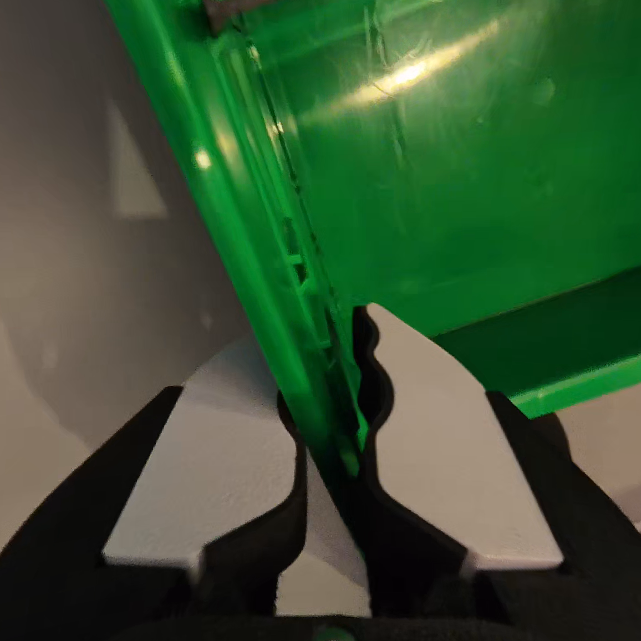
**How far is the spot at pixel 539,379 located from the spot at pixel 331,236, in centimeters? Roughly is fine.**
10 cm.

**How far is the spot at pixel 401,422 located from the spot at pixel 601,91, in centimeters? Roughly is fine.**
15 cm.

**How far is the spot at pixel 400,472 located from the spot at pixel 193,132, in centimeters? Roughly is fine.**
6 cm.

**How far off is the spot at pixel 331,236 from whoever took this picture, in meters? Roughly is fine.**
0.17 m.

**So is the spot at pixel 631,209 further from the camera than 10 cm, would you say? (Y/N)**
Y.

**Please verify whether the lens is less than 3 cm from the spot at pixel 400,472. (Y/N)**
N.

